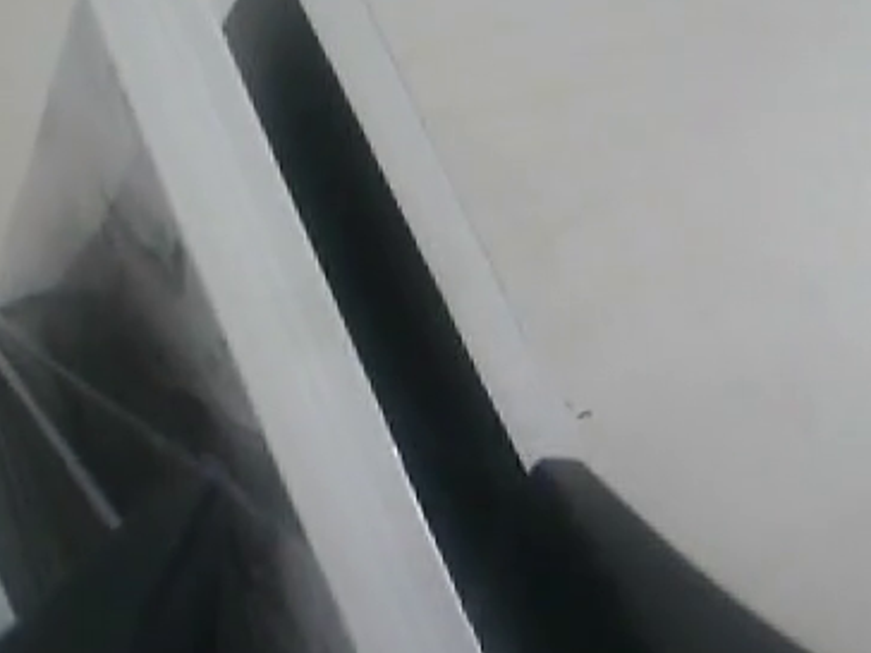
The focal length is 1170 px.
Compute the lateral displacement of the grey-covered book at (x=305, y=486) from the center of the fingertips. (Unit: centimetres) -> left 1.1
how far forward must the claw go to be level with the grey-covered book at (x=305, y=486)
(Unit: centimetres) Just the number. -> 4.1
